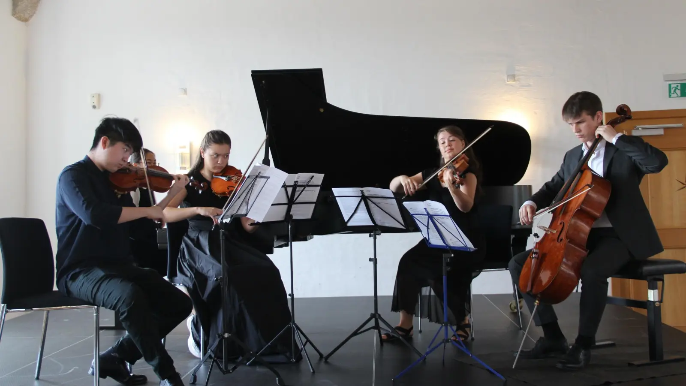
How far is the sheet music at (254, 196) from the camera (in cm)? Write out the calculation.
Edges: (260, 164), (227, 220)
Actual size ≈ 26.8 cm
Size in pixels = √((260 − 227)² + (220 − 164)²) = 65 px
Focal length ≈ 500 px
Depth = focal length × actual size ÷ size in pixels = 500 × 26.8 ÷ 65 = 206.2 cm
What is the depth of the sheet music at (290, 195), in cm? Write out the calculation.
Edges: (262, 222), (323, 174)
Actual size ≈ 36.3 cm
Size in pixels = √((323 − 262)² + (222 − 174)²) = 78 px
Depth = focal length × actual size ÷ size in pixels = 500 × 36.3 ÷ 78 = 232.7 cm
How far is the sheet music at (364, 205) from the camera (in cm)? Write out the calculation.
Edges: (332, 188), (406, 228)
Actual size ≈ 38.1 cm
Size in pixels = √((406 − 332)² + (228 − 188)²) = 84 px
Depth = focal length × actual size ÷ size in pixels = 500 × 38.1 ÷ 84 = 226.8 cm
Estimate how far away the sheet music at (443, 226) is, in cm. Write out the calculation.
Edges: (403, 202), (475, 249)
Actual size ≈ 38.3 cm
Size in pixels = √((475 − 403)² + (249 − 202)²) = 86 px
Depth = focal length × actual size ÷ size in pixels = 500 × 38.3 ÷ 86 = 222.7 cm
